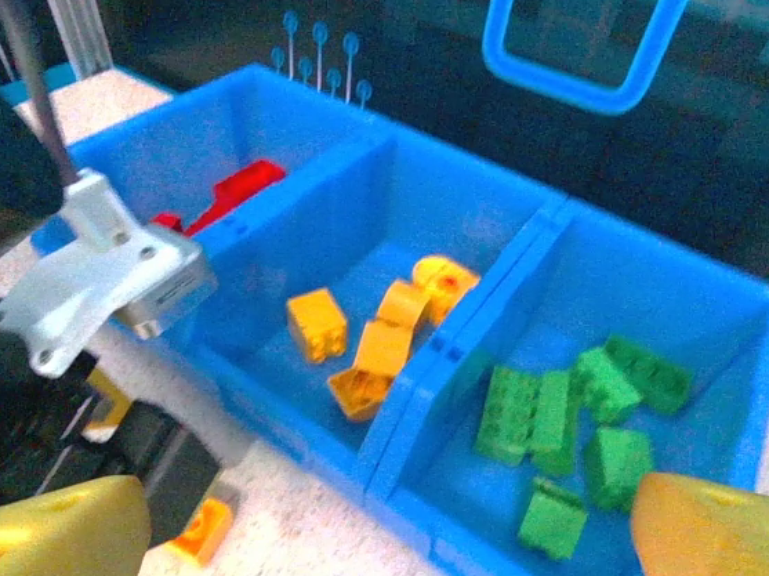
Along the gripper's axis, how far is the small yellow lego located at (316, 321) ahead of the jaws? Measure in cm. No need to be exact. 27 cm or so.
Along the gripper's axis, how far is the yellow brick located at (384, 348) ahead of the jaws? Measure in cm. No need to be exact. 23 cm or so.
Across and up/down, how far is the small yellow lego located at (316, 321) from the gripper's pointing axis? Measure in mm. You'd move 49 mm to the left and 110 mm down.
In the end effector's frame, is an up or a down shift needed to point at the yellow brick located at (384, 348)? In the end effector's frame, the vertical direction toward the yellow brick located at (384, 348) is down.
